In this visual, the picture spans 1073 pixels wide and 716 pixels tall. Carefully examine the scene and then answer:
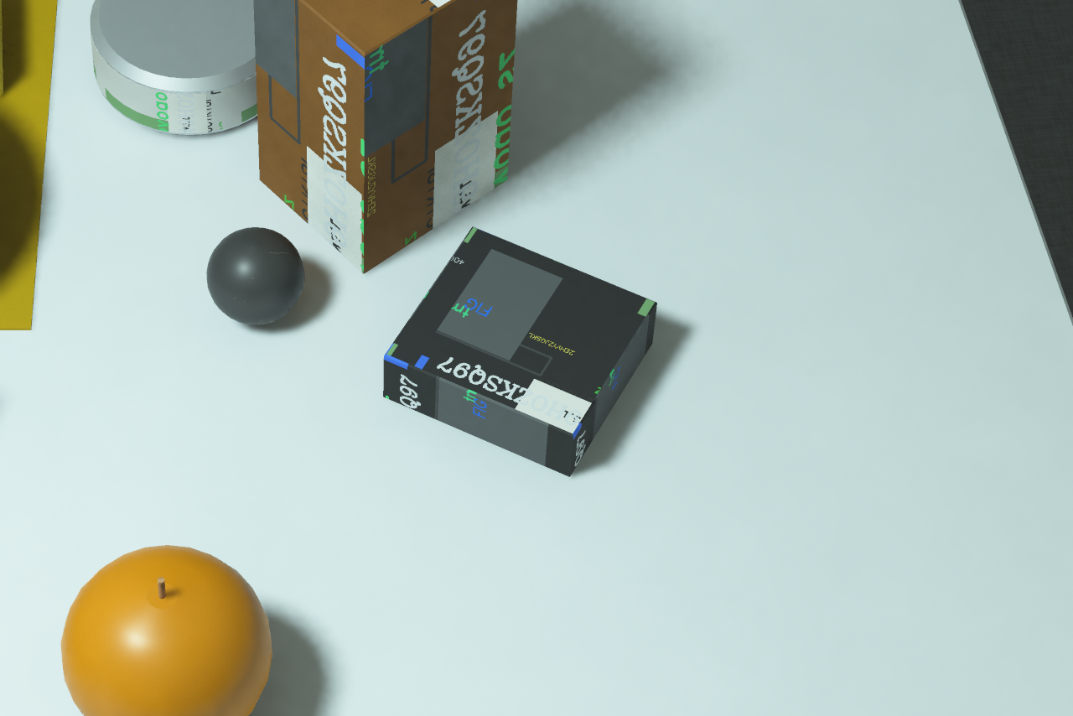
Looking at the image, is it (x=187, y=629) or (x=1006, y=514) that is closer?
(x=187, y=629)

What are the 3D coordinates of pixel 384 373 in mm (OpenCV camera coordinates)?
(-61, 6, 1278)

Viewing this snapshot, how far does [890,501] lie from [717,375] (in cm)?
9.1

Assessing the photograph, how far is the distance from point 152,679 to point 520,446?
20.4 cm

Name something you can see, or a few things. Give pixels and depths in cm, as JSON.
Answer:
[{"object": "ball", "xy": [255, 276], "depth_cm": 128.2}]

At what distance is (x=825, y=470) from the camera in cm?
127.9

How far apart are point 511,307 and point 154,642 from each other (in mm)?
232

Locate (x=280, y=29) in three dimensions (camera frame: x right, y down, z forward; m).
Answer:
(-0.102, -0.130, 1.269)

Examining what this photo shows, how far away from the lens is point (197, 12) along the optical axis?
1370mm

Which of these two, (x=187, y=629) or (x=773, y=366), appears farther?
(x=773, y=366)

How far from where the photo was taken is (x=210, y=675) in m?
1.139

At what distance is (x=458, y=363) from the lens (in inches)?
49.92

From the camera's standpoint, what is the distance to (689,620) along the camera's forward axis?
48.50 inches

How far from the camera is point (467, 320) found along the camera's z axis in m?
1.282

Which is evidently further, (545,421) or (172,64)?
(172,64)

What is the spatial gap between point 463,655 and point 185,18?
323mm

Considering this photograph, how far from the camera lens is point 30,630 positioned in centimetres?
121.5

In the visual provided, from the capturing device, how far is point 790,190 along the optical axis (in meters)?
1.370
